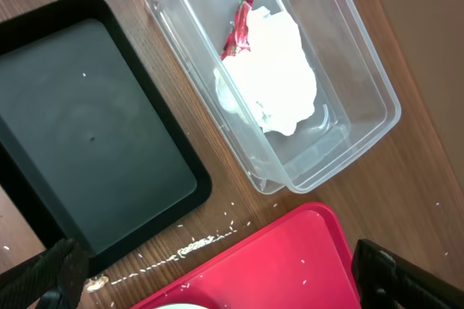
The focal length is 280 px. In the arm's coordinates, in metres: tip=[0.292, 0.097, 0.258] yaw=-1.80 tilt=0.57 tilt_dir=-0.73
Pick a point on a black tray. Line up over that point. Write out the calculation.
Black tray: pixel (59, 112)
Where the gripper would land: (154, 189)
Offset right in the picture: about -0.110 m
Offset up in the picture: about 0.090 m
Picture right, in the arm's axes = (cos(yaw), sin(yaw)) = (cos(-1.80), sin(-1.80)) = (-0.227, -0.974)
Picture up, in the arm's axes = (-sin(yaw), cos(yaw)) = (0.974, -0.227)
Move = offset right * picture right + offset up * picture up = -0.110 * (-0.227, -0.974) + 0.090 * (0.974, -0.227) = (0.113, 0.087) m
Goal = tip + move = (0.292, 0.097) + (0.113, 0.087) = (0.405, 0.184) m
Length of the move = sqrt(0.113^2 + 0.087^2) = 0.143 m
Lined up to begin with (within 0.02 m)? 0.143 >= 0.02, so no
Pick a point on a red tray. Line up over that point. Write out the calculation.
Red tray: pixel (284, 269)
Where the gripper would land: (154, 189)
Offset right in the picture: about 0.187 m
Offset up in the picture: about -0.121 m
Picture right, in the arm's axes = (cos(yaw), sin(yaw)) = (cos(-1.80), sin(-1.80)) = (-0.227, -0.974)
Picture up, in the arm's axes = (-sin(yaw), cos(yaw)) = (0.974, -0.227)
Move = offset right * picture right + offset up * picture up = 0.187 * (-0.227, -0.974) + (-0.121) * (0.974, -0.227) = (-0.160, -0.155) m
Goal = tip + move = (0.292, 0.097) + (-0.160, -0.155) = (0.132, -0.058) m
Length of the move = sqrt((-0.160)^2 + (-0.155)^2) = 0.223 m
Lined up to begin with (within 0.02 m)? 0.223 >= 0.02, so no
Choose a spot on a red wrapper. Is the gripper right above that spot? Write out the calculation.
Red wrapper: pixel (237, 44)
Where the gripper would land: (154, 189)
Offset right in the picture: about 0.099 m
Offset up in the picture: about 0.188 m
Picture right, in the arm's axes = (cos(yaw), sin(yaw)) = (cos(-1.80), sin(-1.80)) = (-0.227, -0.974)
Picture up, in the arm's axes = (-sin(yaw), cos(yaw)) = (0.974, -0.227)
Move = offset right * picture right + offset up * picture up = 0.099 * (-0.227, -0.974) + 0.188 * (0.974, -0.227) = (0.161, -0.139) m
Goal = tip + move = (0.292, 0.097) + (0.161, -0.139) = (0.453, -0.042) m
Length of the move = sqrt(0.161^2 + (-0.139)^2) = 0.213 m
Lined up (within 0.02 m)? 0.213 >= 0.02, so no
